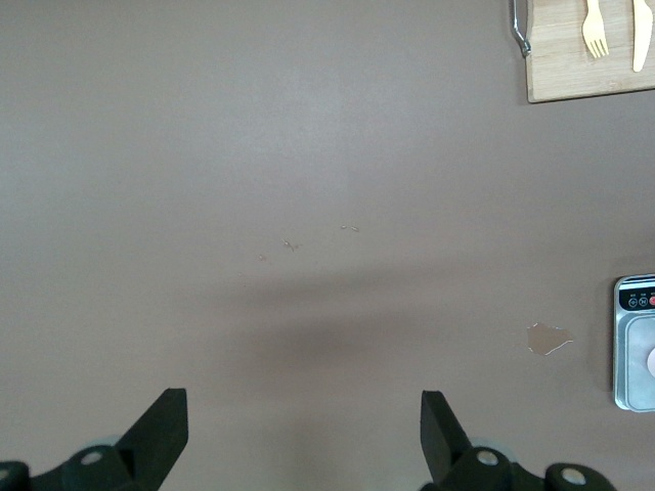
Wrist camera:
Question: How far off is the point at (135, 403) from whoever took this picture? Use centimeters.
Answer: Somewhere near 60.1 centimeters.

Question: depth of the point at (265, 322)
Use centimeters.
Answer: Around 58.1 centimeters.

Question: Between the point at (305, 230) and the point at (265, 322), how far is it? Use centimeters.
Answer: Somewhere around 14.8 centimeters.

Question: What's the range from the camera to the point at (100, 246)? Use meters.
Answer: Approximately 0.564 meters.

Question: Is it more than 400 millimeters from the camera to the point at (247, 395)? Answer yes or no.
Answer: yes

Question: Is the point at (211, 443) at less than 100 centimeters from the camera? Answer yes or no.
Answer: yes

